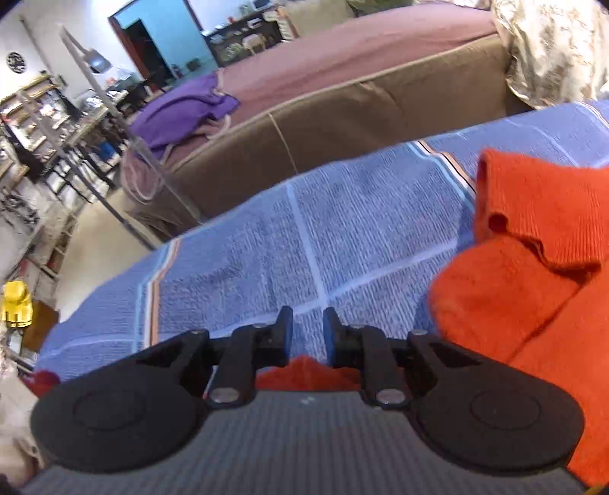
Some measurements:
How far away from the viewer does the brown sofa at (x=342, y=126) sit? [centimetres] 60.4cm
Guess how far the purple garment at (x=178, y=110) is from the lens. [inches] 22.1in
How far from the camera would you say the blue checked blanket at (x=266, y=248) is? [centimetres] 25.3cm
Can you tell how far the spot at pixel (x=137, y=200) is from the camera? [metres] 0.636m
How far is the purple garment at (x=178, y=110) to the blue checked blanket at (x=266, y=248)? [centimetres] 51.7cm
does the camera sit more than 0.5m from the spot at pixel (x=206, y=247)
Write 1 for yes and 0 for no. 0
